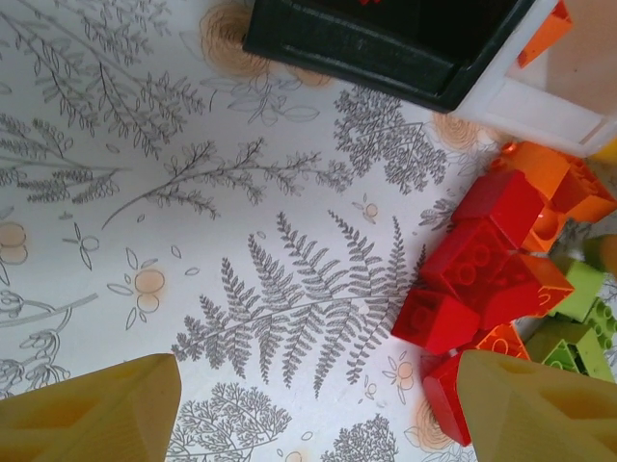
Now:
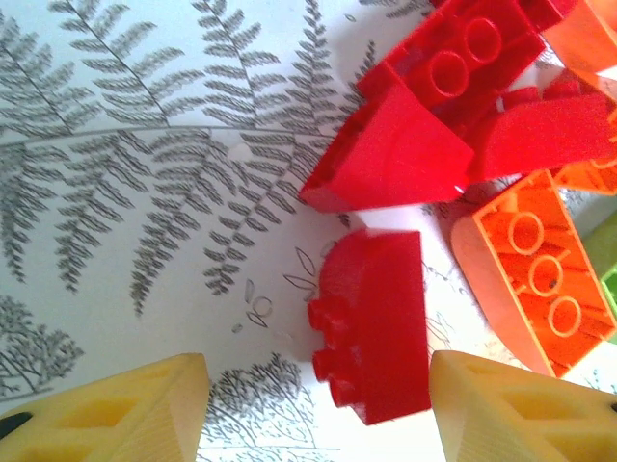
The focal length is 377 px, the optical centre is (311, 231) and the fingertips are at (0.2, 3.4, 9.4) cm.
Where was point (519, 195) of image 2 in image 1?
[496, 330]
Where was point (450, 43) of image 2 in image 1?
[467, 258]
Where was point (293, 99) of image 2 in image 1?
[388, 279]
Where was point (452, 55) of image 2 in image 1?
[468, 265]
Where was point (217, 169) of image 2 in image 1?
[353, 319]
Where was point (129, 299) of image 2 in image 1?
[313, 389]
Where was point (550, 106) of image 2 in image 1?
[513, 291]
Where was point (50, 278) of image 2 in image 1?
[279, 381]
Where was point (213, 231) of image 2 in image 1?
[351, 351]
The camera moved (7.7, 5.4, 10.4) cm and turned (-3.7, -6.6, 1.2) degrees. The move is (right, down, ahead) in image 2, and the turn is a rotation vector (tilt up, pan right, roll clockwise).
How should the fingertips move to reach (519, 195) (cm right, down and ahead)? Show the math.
Same point in image 1: (496, 330)
Lens distortion: small
Without the rotation = (496, 330) rotated by (3.7, 6.6, -1.2) degrees = (552, 306)
Shift in y = 306 − 195 = 111 px
Pixels from centre = 306 − 231 = 75 px
Depth = (focal length × move down − pixels from centre × move ahead) / shift = (377 × 5.4 − 75 × 10.4) / 111 = (2035.8 − 780) / 111 = 1255.8 / 111 = 11.3 cm
Right of the camera = (x − centre x) × depth / focal length = (519 − 311) × 11.3 / 377 = 6.2 cm
Down from the camera = (y − centre y) × depth / focal length = (195 − 231) × 11.3 / 377 = -1.1 cm
From the fingertips = (right, down, depth) − fingertips = (6.2, -1.1, 11.3) − (0.2, 3.4, 9.4) = (6.0, -4.5, 1.9) cm
Between the fingers? no
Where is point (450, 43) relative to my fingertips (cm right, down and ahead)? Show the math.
Same point in image 1: (467, 258)
Lens distortion: small
Without the rotation = (467, 258) rotated by (3.7, 6.6, -1.2) degrees = (521, 231)
Shift in y = 231 − 43 = 188 px
Pixels from centre = 231 − 231 = 0 px
Depth = (focal length × move down − pixels from centre × move ahead) / shift = (377 × 5.4 − 0 × 10.4) / 188 = (2035.8 − 0) / 188 = 2035.8 / 188 = 10.8 cm
Right of the camera = (x − centre x) × depth / focal length = (450 − 311) × 10.8 / 377 = 4.0 cm
Down from the camera = (y − centre y) × depth / focal length = (43 − 231) × 10.8 / 377 = -5.4 cm
From the fingertips = (right, down, depth) − fingertips = (4.0, -5.4, 10.8) − (0.2, 3.4, 9.4) = (3.8, -8.8, 1.4) cm
Between the fingers? no
